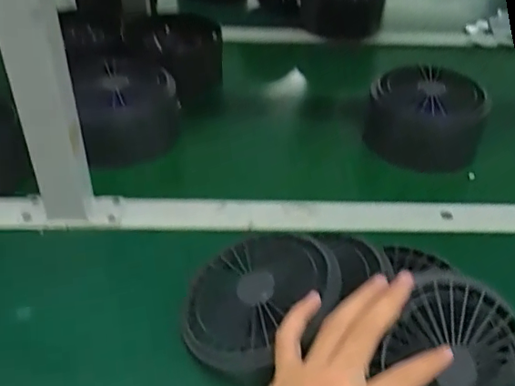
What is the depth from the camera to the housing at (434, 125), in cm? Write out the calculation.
Edge pixels: (365, 118), (487, 118)
Actual size parallel to the image plane ~ 14.9 cm
Size in pixels = 487 - 365 = 122 px
Focal length ~ 540 px
Distance from the camera = focal length * actual size / size in pixels = 540 * 14.9 / 122 = 66.0 cm
